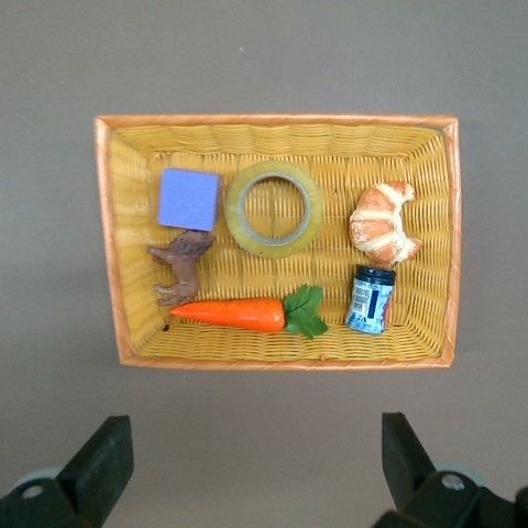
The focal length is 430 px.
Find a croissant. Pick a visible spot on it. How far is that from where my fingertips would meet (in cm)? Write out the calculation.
Where the fingertips would meet: at (258, 420), depth ≈ 16.4 cm
Croissant: at (377, 235), depth ≈ 48.9 cm
Forward = object depth − fingertip depth = 48.9 − 16.4 = 32.5 cm
Right of the fingertips ≈ 11.6 cm
Down from the fingertips ≈ -9.4 cm
Straight-line distance = √(forward² + right² + down²) = √(32.5² + 11.6² + (-9.4)²) = 35.8 cm
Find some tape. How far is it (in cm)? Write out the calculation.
Pixel: (270, 248)
Edge pixels: (224, 209), (321, 209)
Size in the image = 321 − 224 = 97 px
True size ≈ 10.9 cm
Depth = focal length × true size / size in the image = 430 × 10.9 / 97 = 48.3 cm
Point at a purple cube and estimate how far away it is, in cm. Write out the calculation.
Pixel: (189, 191)
Edge pixels: (185, 228), (191, 170)
Size in the image = √((191 − 185)² + (228 − 170)²) = 58 px
True size ≈ 6.3 cm
Depth = focal length × true size / size in the image = 430 × 6.3 / 58 = 46.7 cm
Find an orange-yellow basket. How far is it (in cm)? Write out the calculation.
Pixel: (348, 153)
Edge pixels: (105, 242), (460, 242)
Size in the image = 460 − 105 = 355 px
True size ≈ 39.8 cm
Depth = focal length × true size / size in the image = 430 × 39.8 / 355 = 48.2 cm
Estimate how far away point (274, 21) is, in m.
0.501
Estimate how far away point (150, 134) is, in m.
0.473
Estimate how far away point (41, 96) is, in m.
0.511
